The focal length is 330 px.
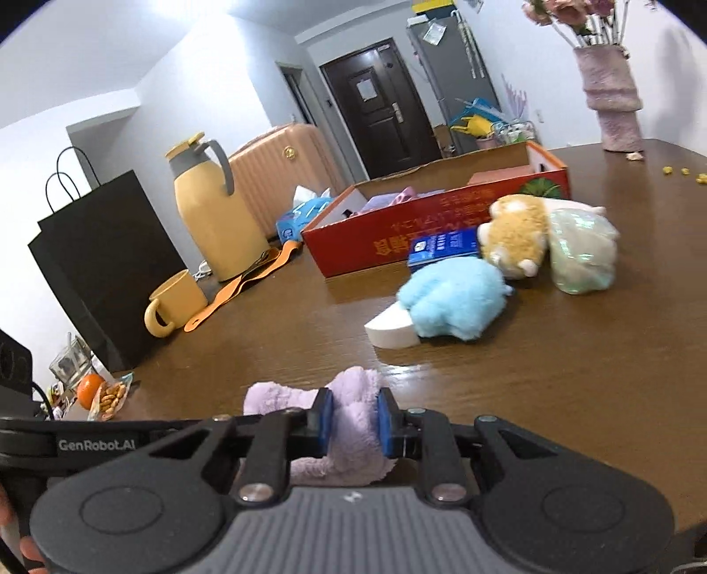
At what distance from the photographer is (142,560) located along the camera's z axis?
0.03 meters

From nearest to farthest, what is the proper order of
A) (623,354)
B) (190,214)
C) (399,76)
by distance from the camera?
(623,354) < (190,214) < (399,76)

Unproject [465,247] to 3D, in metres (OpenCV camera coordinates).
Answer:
(0.108, -0.070, 0.305)

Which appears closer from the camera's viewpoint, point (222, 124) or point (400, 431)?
point (400, 431)

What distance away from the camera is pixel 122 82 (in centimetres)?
210.2

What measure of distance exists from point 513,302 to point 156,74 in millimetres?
3941

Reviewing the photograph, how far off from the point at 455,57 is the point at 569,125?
181.8 centimetres

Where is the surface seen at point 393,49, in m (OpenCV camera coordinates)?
(0.535, -3.806, 3.465)

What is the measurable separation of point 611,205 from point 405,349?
0.34 metres

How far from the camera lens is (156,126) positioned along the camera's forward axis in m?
2.61

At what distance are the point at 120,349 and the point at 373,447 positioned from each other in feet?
1.82

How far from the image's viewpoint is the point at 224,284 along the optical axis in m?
0.65

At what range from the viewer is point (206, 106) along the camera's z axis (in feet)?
7.99

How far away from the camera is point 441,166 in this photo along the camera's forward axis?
1.656ft

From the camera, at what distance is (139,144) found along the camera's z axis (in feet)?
9.03

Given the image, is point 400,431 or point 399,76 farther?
point 399,76

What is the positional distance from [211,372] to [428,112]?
484.3cm

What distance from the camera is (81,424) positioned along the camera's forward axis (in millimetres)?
138

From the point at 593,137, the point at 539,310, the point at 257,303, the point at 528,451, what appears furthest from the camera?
the point at 593,137

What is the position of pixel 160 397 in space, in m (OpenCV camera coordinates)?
(-0.250, 0.101, 0.359)

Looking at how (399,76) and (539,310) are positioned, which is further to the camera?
(399,76)

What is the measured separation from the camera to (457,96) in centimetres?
242.2

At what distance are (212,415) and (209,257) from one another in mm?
449
